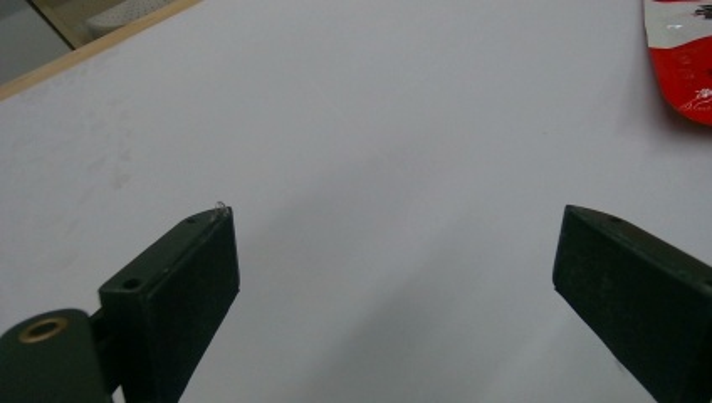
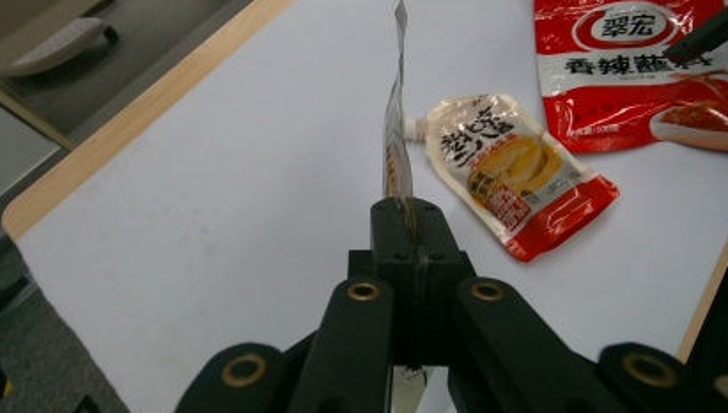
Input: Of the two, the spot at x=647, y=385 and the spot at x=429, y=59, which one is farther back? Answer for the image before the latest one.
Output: spot at x=429, y=59
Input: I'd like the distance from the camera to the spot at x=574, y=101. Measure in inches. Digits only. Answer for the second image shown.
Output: 12.7
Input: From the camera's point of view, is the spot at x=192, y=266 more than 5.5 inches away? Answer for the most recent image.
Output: yes
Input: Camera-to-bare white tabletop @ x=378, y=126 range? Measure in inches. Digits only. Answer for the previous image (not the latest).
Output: 8.4
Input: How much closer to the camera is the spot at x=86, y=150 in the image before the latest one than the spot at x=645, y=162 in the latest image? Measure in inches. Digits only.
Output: 1.8
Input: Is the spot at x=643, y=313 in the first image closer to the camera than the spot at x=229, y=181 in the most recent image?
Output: yes
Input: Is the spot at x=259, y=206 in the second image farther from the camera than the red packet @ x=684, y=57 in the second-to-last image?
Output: yes
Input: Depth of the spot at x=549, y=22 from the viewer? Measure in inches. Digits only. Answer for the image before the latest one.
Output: 9.5
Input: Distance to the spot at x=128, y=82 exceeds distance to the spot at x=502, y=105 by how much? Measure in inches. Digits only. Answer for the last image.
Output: 44.7
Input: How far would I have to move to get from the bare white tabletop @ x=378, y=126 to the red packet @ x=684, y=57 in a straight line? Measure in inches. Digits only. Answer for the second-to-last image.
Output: 6.4
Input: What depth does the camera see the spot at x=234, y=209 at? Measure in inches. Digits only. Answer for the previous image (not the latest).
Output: 7.9
